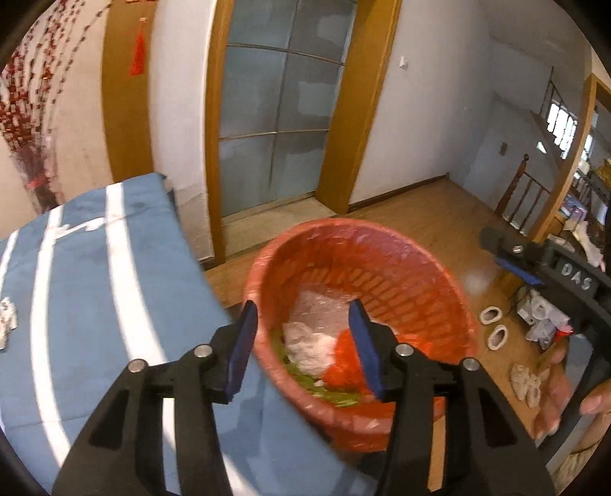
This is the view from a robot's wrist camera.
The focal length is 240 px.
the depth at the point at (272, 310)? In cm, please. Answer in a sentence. It's about 29.2 centimeters away.
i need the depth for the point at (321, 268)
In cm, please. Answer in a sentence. I'd estimate 37.2 centimeters.
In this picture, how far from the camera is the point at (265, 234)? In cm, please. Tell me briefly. Roughly 145.5 centimeters.
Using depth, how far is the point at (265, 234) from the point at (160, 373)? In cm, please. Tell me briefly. roughly 141.1 centimeters
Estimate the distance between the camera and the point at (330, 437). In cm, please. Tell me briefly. Roughly 15.5 centimeters from the viewpoint.
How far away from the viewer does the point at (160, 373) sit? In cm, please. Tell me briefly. Somewhere near 6.4 centimeters.
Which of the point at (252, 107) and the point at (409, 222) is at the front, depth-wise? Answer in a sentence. That would be the point at (252, 107).
